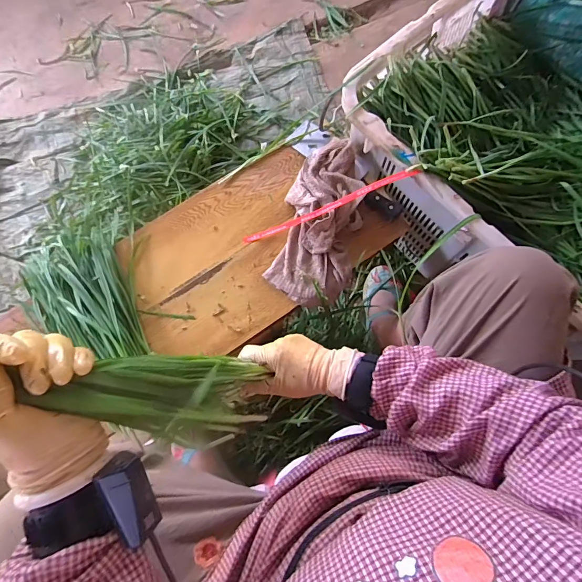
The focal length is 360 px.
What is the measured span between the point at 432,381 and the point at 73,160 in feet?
3.532

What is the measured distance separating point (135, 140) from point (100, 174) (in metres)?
0.129

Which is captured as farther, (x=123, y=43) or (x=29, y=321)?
(x=123, y=43)

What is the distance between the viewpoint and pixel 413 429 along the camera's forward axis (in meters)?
0.401

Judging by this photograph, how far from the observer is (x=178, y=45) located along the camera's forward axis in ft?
3.667

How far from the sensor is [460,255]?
2.247 ft

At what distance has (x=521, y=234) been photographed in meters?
0.617

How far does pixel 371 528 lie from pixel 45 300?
2.143 feet

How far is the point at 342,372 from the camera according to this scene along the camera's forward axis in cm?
43.4

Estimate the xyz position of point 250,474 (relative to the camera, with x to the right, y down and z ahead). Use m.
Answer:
(-0.086, 0.390, 0.771)

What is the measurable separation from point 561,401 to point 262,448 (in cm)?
56.3

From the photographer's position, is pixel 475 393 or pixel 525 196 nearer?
pixel 475 393

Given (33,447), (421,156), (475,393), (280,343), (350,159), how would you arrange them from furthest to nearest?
(350,159) > (421,156) > (280,343) > (475,393) > (33,447)

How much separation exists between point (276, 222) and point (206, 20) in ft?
2.917

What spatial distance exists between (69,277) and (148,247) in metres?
0.149

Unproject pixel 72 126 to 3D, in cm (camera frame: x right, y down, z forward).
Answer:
(-62.4, -46.8, 103.6)

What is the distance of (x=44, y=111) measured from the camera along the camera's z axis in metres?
1.059

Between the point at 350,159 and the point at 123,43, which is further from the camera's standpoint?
the point at 123,43

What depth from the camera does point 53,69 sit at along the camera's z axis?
1.107m

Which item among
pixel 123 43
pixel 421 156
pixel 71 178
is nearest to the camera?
pixel 421 156

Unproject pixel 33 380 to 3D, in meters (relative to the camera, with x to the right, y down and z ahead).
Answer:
(-0.192, 0.067, 0.271)

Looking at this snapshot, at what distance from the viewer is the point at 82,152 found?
39.60 inches

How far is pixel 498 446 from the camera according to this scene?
1.123 feet
